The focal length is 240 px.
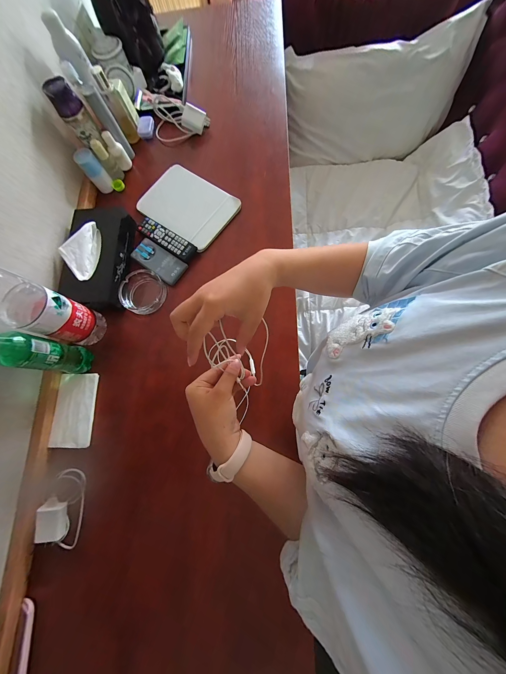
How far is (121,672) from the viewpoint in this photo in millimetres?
441

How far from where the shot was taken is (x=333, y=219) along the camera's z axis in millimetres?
938

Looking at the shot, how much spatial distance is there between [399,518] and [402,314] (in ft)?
0.541

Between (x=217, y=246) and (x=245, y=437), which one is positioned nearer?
(x=245, y=437)

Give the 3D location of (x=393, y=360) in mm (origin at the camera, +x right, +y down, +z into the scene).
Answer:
(125, 21, 210)

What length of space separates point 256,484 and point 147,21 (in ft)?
4.166

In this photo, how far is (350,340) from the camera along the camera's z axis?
0.255 m

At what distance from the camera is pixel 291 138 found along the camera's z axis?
99.5 centimetres

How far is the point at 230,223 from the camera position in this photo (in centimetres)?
63.8

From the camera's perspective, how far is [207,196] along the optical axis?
0.659 meters

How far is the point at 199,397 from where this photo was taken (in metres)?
0.280

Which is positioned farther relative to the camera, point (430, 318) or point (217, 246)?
point (217, 246)

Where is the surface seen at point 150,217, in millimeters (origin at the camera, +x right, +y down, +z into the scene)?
(-283, -333, 658)

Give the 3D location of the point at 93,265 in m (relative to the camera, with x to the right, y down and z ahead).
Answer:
(-0.386, -0.172, 0.574)

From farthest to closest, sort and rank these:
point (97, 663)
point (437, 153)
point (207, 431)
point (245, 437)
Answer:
point (437, 153), point (97, 663), point (245, 437), point (207, 431)

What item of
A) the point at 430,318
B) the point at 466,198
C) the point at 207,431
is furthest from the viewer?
the point at 466,198

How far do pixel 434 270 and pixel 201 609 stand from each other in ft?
2.468

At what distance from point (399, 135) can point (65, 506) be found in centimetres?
161.5

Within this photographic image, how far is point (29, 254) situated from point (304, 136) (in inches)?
42.00

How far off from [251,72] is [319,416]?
43.30 inches

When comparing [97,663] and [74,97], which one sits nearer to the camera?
[97,663]

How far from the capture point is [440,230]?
0.274 m

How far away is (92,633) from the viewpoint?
0.461 meters
